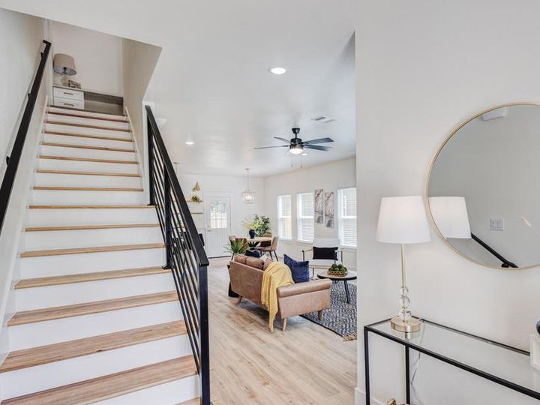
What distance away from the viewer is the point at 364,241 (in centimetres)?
221

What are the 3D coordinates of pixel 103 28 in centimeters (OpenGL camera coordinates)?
(-120, 127, -245)

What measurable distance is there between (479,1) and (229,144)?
15.9 ft

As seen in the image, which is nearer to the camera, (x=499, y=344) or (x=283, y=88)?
(x=499, y=344)

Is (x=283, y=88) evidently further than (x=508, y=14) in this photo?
Yes

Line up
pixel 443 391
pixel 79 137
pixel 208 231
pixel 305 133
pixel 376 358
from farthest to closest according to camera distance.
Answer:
pixel 208 231 > pixel 305 133 > pixel 79 137 > pixel 376 358 > pixel 443 391

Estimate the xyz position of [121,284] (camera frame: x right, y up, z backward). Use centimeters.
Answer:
(-109, -61, -246)

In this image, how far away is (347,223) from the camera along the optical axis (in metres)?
7.58

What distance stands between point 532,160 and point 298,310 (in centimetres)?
314

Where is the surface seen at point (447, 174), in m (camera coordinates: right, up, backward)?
(0.98, 0.16, -1.70)

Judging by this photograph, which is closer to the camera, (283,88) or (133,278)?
(133,278)

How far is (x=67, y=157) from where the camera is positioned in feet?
12.2

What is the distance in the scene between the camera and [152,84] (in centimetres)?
335

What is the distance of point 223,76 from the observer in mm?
3102

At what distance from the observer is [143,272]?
2.56 m

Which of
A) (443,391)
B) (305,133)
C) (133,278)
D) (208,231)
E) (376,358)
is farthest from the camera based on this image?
(208,231)

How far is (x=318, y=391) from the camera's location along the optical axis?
2517 mm

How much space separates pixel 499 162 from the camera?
1504 mm

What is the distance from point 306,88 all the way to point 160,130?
270 centimetres

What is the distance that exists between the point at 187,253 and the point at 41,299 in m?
1.02

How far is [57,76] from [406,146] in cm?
637

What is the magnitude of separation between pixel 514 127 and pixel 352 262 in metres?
6.23

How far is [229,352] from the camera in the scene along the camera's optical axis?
335 centimetres
